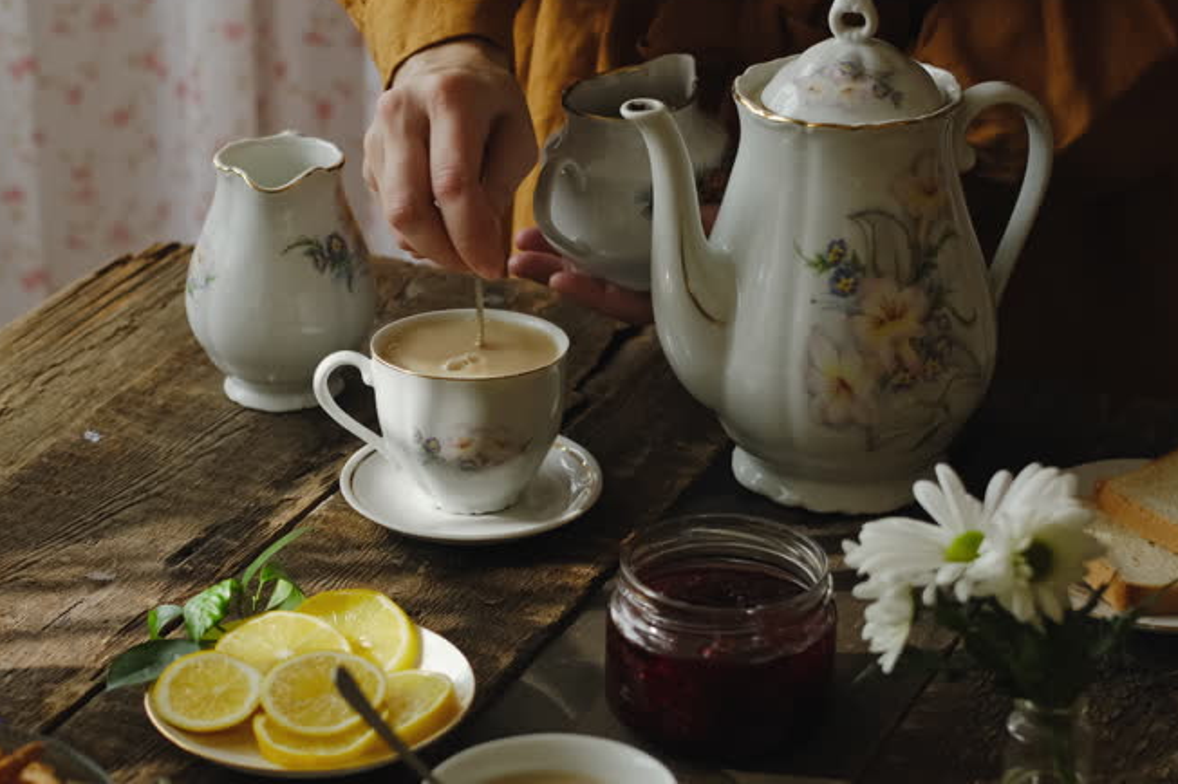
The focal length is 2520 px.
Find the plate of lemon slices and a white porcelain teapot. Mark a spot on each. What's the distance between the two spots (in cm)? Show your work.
Plate of lemon slices: pixel (299, 694), depth ≈ 109.4 cm
White porcelain teapot: pixel (835, 266), depth ≈ 121.3 cm
Gap across the image ≈ 31.6 cm
Depth gap = 121.3 − 109.4 = 11.9 cm
Distance = √(gap across the image² + depth gap²) = √(31.6² + 11.9²) = 33.8 cm
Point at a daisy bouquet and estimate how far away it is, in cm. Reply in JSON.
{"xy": [991, 580], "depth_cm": 98.3}
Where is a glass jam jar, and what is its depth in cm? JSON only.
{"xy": [719, 634], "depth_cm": 108.2}
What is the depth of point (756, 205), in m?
1.234
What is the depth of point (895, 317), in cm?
121.7
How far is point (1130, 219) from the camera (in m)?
1.609
